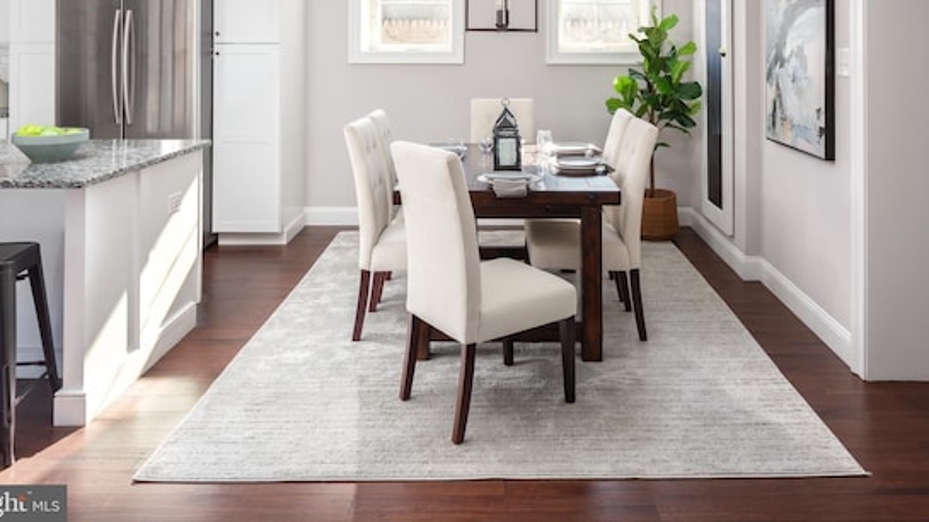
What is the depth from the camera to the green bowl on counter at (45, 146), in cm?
316.8
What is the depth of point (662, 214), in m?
5.902
